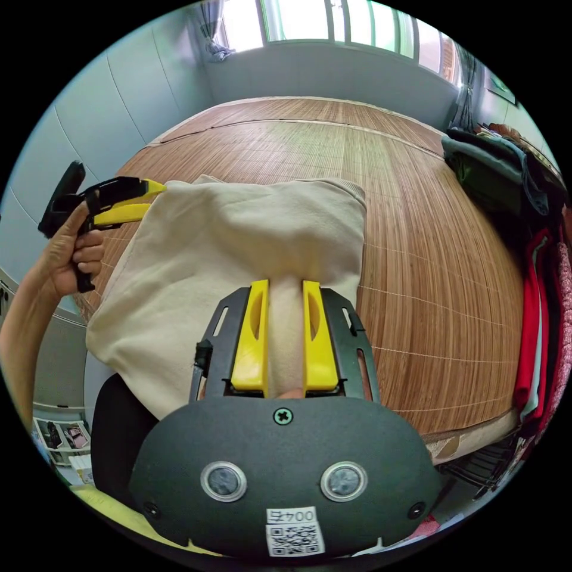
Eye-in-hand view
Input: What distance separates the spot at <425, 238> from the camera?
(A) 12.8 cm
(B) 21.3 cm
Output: (B) 21.3 cm
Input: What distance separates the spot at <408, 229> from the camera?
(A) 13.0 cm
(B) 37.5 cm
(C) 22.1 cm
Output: (C) 22.1 cm
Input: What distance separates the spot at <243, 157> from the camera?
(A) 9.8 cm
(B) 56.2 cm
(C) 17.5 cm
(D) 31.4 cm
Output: (D) 31.4 cm
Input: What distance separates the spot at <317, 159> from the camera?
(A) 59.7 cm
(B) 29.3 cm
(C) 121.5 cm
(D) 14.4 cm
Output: (B) 29.3 cm
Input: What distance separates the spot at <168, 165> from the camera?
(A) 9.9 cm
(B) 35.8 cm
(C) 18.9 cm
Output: (B) 35.8 cm
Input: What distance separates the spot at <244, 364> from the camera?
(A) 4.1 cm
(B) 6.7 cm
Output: (B) 6.7 cm
